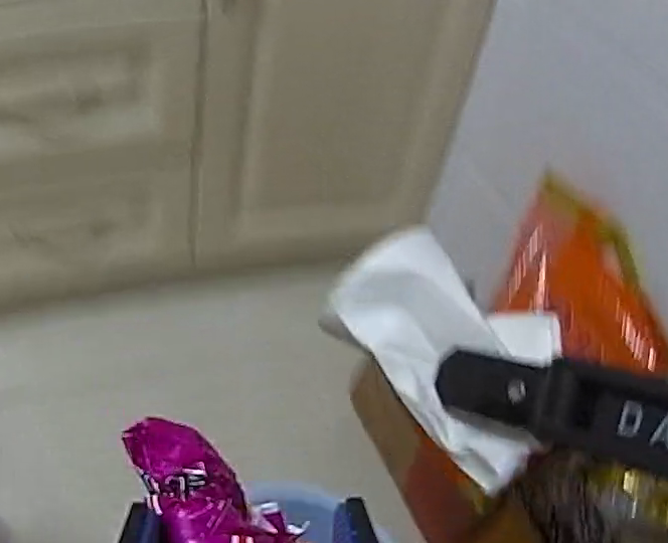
* **camera range to pixel (257, 329):** 1.05 m
* **larger camera distance pixel (538, 515) or pixel (219, 430):** pixel (219, 430)
* **est. distance pixel (134, 130) to pixel (538, 515):** 0.68 m
* **depth of pixel (134, 130):** 0.78 m
* **camera range to pixel (349, 409):** 0.97 m
* **pixel (505, 525) z distance from camera:** 0.61 m
